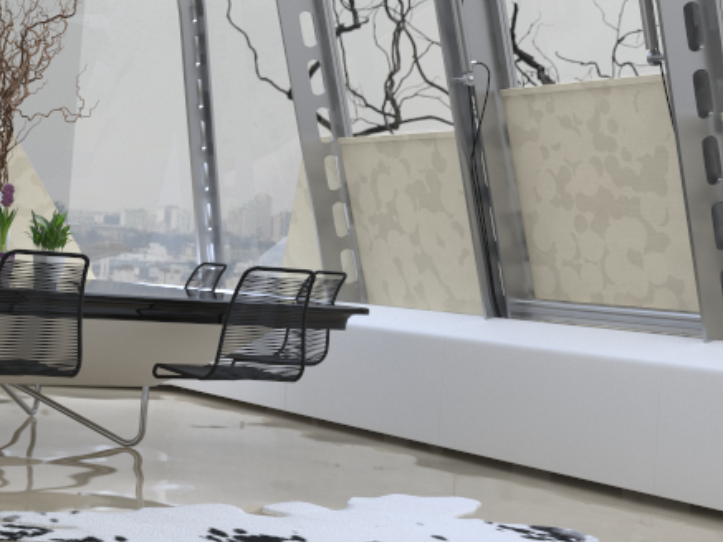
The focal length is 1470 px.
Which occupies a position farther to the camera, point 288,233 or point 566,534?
point 288,233

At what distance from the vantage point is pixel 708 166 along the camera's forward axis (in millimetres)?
6564

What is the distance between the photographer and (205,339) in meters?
6.67

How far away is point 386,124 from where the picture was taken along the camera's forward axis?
8.64m

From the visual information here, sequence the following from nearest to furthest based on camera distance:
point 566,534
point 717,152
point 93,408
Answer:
point 566,534
point 717,152
point 93,408

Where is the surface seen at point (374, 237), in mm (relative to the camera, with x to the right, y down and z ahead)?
(80, -207, 8903)

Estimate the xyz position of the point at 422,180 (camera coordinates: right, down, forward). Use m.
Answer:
(0.35, -0.52, 8.36)

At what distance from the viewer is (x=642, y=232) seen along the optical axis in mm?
6999

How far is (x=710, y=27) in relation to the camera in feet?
21.0

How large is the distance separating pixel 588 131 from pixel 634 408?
146cm

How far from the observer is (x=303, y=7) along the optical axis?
884 cm

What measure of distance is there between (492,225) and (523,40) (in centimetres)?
99

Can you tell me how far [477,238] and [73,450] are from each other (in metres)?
2.35

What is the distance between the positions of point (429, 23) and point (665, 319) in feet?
7.41

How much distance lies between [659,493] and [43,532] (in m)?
2.79

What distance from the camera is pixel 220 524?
512cm

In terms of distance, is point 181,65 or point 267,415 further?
point 181,65

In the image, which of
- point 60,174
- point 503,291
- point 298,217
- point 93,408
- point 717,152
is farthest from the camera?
point 60,174

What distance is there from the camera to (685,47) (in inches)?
249

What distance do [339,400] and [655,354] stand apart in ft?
7.99

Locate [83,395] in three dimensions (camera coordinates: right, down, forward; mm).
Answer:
(-1792, 803, 9487)

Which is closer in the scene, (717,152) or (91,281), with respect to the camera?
(717,152)

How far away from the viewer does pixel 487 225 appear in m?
7.73
